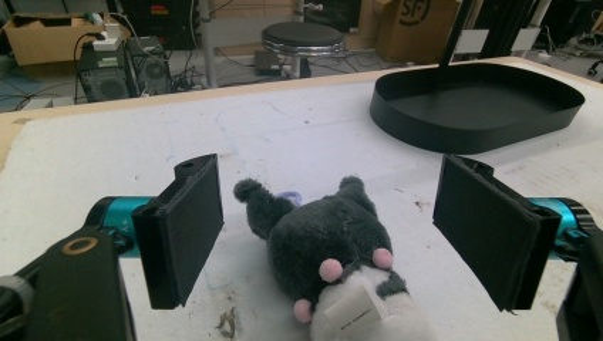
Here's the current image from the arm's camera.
The plush toy at (334, 262) appears at a camera distance of 14.0 cm.
From the viewpoint of this photo, the point at (333, 210) is 16.3 cm away.
From the lens, the point at (370, 132) is about 33.7 cm away.
Seen from the camera, the point at (494, 67) lies at a depth of 46.8 cm.
